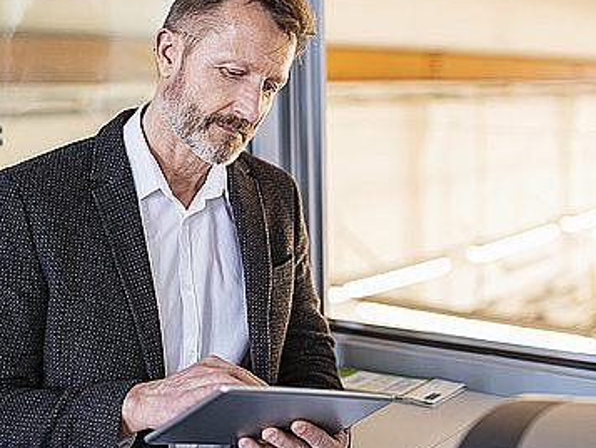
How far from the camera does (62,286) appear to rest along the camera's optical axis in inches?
55.3

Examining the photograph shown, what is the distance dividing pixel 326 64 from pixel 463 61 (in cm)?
33

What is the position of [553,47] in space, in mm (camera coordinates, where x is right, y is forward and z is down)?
(556, 2056, -384)

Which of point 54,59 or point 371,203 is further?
point 371,203

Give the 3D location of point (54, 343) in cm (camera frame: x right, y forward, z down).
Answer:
(-35, 141, 17)

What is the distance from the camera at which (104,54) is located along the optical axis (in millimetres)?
2056

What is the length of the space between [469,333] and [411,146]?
55cm

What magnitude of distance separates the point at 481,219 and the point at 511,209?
4.7 inches

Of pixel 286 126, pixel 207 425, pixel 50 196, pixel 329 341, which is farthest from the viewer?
pixel 286 126

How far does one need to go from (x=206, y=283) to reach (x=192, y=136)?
254 millimetres

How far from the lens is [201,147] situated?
58.7 inches

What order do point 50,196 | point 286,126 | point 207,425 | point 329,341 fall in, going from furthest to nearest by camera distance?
point 286,126
point 329,341
point 50,196
point 207,425

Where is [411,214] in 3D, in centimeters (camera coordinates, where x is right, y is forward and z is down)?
(29, 245, -2)

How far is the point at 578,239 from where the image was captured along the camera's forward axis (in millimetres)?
2022

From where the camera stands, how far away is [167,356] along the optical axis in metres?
1.51

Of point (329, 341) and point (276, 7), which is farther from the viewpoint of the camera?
point (329, 341)

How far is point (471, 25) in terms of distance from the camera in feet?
7.24

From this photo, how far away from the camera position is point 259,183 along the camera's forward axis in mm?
1730

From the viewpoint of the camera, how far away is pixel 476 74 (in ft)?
7.33

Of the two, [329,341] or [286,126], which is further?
[286,126]

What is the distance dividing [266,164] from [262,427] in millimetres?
587

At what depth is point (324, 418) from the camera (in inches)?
54.3

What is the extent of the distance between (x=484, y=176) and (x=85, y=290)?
3.73 ft
